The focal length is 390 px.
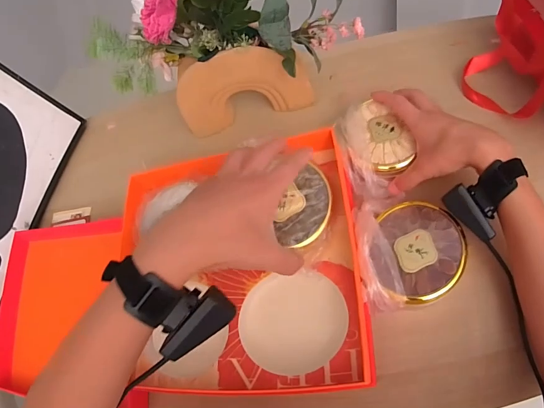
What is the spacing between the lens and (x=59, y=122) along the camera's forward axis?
67.8cm

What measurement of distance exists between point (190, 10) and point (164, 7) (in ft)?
0.160

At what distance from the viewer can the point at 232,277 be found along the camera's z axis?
440mm

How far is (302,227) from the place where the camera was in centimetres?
41.3

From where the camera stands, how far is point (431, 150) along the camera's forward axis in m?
0.397

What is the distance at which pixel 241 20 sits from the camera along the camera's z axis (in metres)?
0.413

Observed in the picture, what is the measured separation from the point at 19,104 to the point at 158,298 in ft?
2.017

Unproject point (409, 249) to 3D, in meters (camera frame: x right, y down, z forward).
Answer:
(0.147, 0.050, 0.392)

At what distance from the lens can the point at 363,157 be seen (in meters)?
0.456

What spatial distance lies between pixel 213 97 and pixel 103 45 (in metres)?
0.181

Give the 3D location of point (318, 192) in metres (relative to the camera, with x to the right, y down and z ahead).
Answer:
(0.051, -0.012, 0.424)

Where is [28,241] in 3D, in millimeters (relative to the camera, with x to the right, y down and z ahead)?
(-433, 78, 590)

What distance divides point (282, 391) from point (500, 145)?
336 millimetres

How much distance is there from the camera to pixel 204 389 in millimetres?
381

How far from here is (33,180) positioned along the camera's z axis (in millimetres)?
648

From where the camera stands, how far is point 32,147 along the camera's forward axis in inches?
25.37
